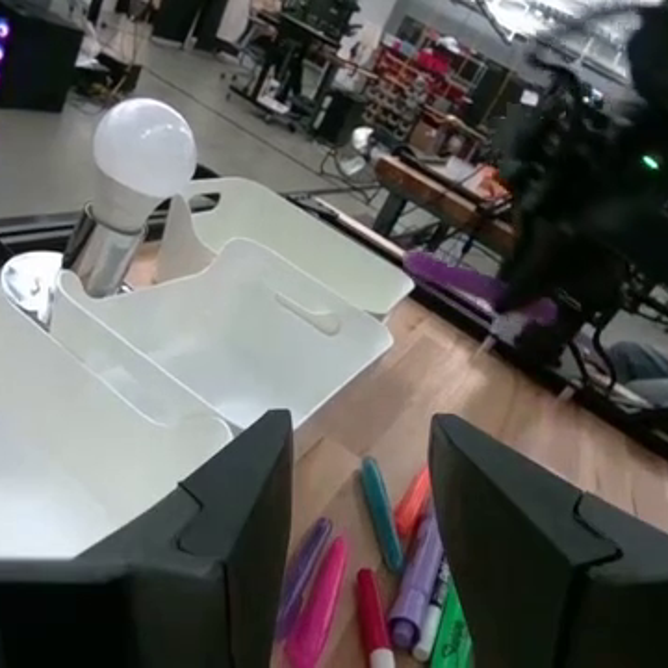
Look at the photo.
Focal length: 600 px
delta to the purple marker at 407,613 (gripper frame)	right 0.034 meters, down 0.176 meters, forward 0.139 meters
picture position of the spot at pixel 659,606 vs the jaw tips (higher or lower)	lower
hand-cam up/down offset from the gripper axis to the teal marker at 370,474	down 0.164 meters
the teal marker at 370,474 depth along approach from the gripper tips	0.248 meters
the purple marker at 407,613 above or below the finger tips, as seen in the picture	below
